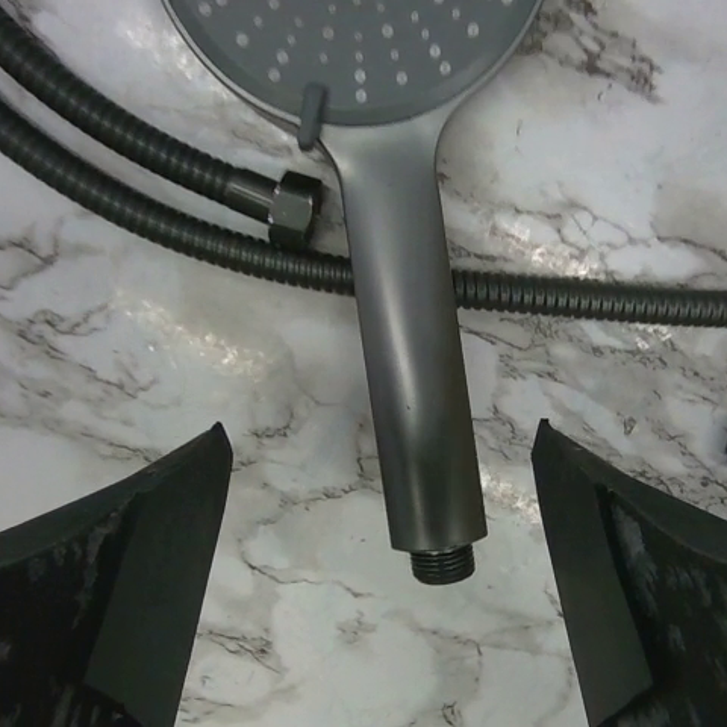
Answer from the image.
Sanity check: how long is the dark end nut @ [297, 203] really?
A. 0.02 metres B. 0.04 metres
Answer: A. 0.02 metres
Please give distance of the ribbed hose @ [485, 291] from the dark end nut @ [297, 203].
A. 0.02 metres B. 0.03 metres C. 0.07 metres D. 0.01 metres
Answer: C. 0.07 metres
